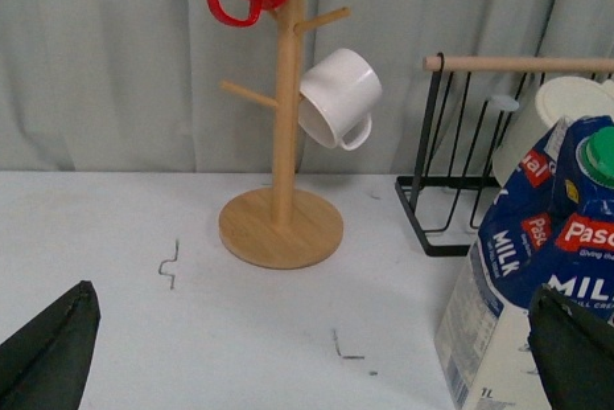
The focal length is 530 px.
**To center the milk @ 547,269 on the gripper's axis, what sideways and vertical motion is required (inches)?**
right by 5.7 inches, down by 4.3 inches

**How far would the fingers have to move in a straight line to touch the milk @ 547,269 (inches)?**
8.9 inches

